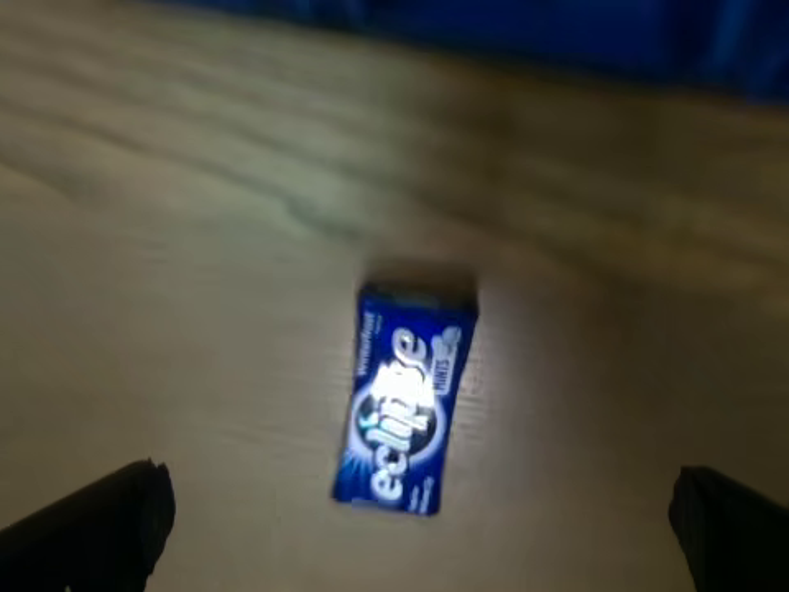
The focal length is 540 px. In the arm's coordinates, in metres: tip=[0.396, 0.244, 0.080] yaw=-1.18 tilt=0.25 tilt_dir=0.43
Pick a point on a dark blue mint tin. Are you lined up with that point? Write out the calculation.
Dark blue mint tin: at (415, 323)
Spot straight below the gripper: (434, 345)
Offset right in the picture ≈ -0.006 m
Offset up in the picture ≈ 0.007 m
Picture right, in the arm's axes = (cos(yaw), sin(yaw)) = (cos(-1.18), sin(-1.18)) = (0.381, -0.925)
Picture up, in the arm's axes = (-sin(yaw), cos(yaw)) = (0.925, 0.381)
Move = offset right × picture right + offset up × picture up = -0.006 × (0.381, -0.925) + 0.007 × (0.925, 0.381) = (0.004, 0.008) m
Target = tip + move = (0.396, 0.244) + (0.004, 0.008) = (0.400, 0.252) m
Length of the move = √(0.004² + 0.008²) = 0.009 m
Lined up (within 0.02 m)? 0.009 < 0.02, so yes
